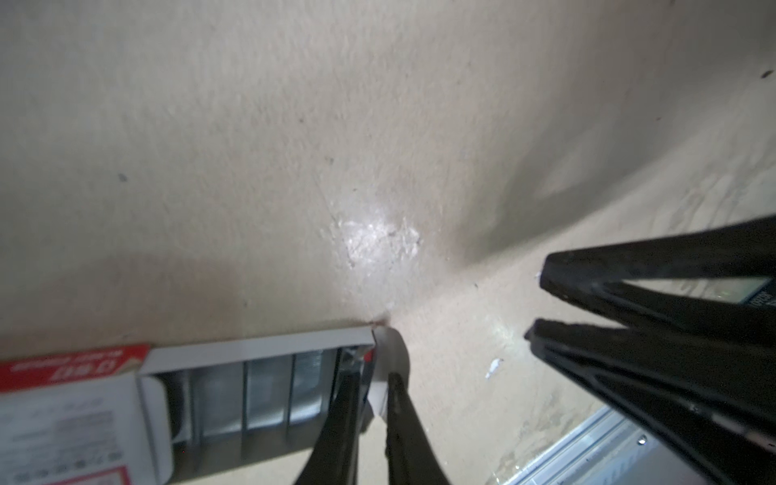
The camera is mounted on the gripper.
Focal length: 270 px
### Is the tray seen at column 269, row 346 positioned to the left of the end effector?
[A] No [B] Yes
B

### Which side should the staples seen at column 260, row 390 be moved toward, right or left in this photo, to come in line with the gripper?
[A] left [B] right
B

